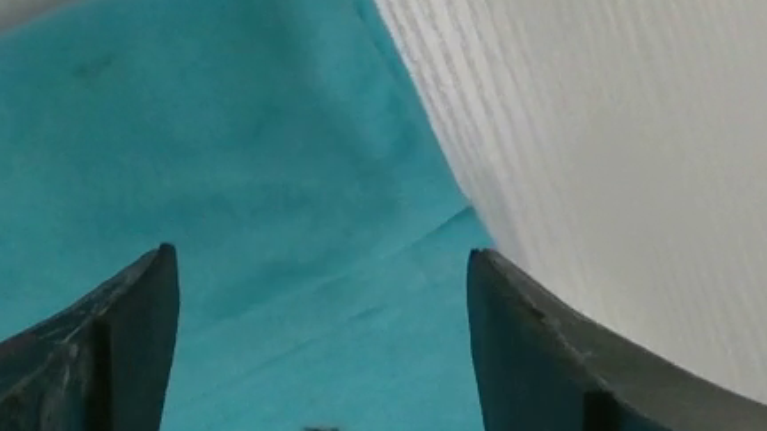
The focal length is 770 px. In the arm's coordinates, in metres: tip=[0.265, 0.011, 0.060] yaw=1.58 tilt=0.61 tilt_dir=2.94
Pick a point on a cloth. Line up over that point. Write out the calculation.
Cloth: pixel (192, 116)
Going straight down, the gripper lands at: (296, 188)
Gap right in the picture ≈ -0.025 m
Gap up in the picture ≈ 0.019 m
Picture right, in the arm's axes = (cos(yaw), sin(yaw)) = (cos(1.58), sin(1.58)) = (-0.009, 1.000)
Picture up, in the arm's axes = (-sin(yaw), cos(yaw)) = (-1.000, -0.009)
Move = gap right × picture right + gap up × picture up = -0.025 × (-0.009, 1.000) + 0.019 × (-1.000, -0.009) = (-0.019, -0.025) m
Goal = tip + move = (0.265, 0.011) + (-0.019, -0.025) = (0.246, -0.014) m
Distance to move = √((-0.019)² + (-0.025)²) = 0.031 m
Lined up already (within 0.02 m)? 0.031 ≥ 0.02, so no
